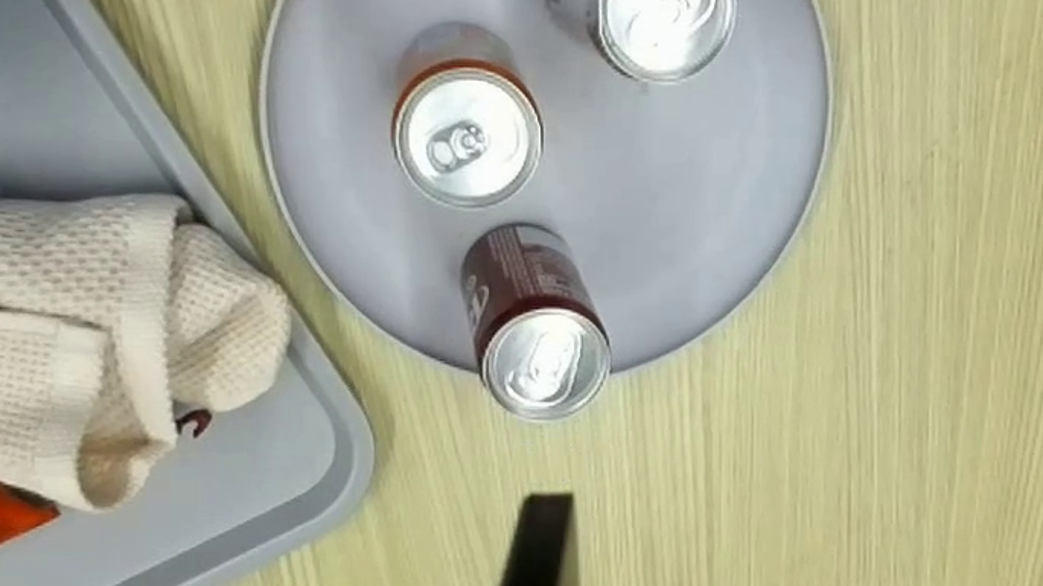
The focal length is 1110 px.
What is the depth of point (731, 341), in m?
0.606
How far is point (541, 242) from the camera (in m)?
0.522
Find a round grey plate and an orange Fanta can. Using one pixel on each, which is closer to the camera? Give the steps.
Round grey plate: at (733, 276), depth: about 58.1 cm
Orange Fanta can: at (468, 133), depth: about 41.9 cm
Comparison: 41.9 < 58.1
Answer: orange Fanta can
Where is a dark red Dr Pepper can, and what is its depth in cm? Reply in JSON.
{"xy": [530, 283], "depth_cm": 47.5}
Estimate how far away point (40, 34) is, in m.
0.460
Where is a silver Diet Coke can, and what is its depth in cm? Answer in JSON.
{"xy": [658, 6], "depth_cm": 41.3}
